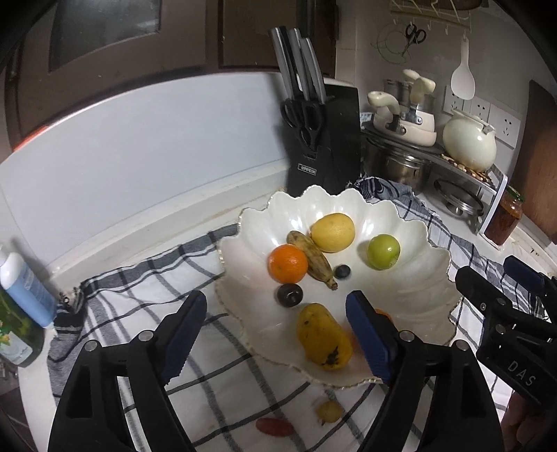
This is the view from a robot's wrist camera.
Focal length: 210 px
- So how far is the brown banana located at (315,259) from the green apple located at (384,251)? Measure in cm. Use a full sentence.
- The straight-line distance between the brown banana located at (315,259) and the green apple located at (384,251) is 9.3 cm.
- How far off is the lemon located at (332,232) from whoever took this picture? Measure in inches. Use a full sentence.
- The camera sees the lemon located at (332,232) at a depth of 10.9 in.
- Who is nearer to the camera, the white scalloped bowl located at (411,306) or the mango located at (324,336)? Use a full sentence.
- Of the white scalloped bowl located at (411,306) and the mango located at (324,336), the camera is closer to the mango.
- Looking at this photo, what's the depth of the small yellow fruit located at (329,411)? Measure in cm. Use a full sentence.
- From where the picture was taken, the small yellow fruit located at (329,411) is about 13.8 cm away.
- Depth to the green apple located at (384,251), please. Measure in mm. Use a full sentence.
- The camera is separated from the green apple located at (384,251) by 255 mm.
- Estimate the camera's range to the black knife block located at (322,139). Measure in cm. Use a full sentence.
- The depth of the black knife block located at (322,139) is 33.0 cm.
